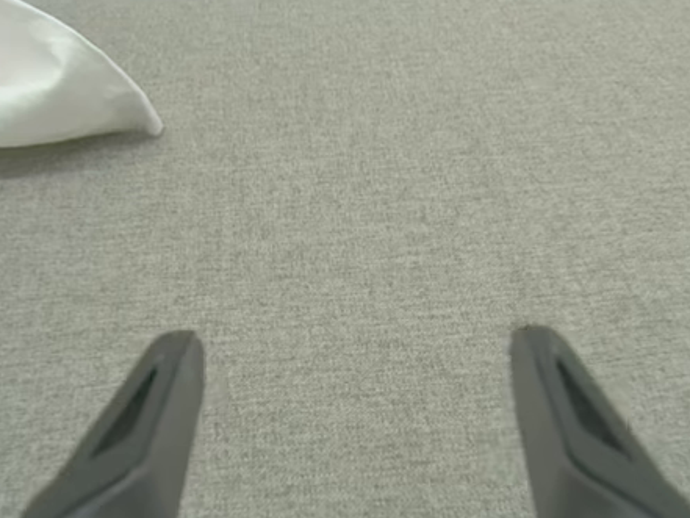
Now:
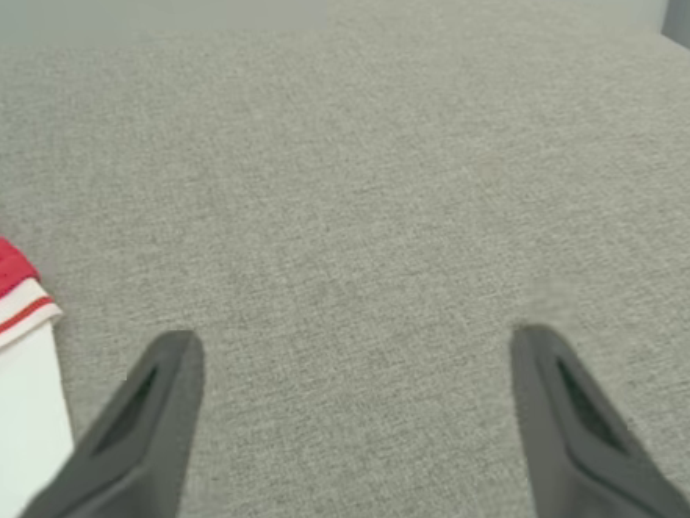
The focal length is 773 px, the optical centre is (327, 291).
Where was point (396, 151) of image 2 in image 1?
out of view
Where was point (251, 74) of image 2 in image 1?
[518, 35]
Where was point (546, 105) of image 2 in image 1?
out of view
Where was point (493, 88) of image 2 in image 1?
out of view
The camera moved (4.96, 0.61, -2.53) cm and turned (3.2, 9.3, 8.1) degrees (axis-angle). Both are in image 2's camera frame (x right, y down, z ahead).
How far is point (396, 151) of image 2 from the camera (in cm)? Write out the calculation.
Same point in image 1: out of view, so can't triangulate
Depth by eye ≈ 31.8 cm
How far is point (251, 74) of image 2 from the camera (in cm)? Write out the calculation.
Same point in image 1: (518, 35)
Lens distortion: small
Corrected for the turn = (518, 35) rotated by (-3.2, -9.3, -8.1) degrees = (354, 73)
Disparity in x = 354 − 251 = 103 px
Pixels from centre = 354 − 327 = 27 px
Depth = (focal length × move right − pixels from centre × move ahead) / disparity = (773 × 4.96 − 27 × (-2.53)) / 103 = (3834.08 − (-68.31)) / 103 = 3902.39 / 103 = 37.9 cm
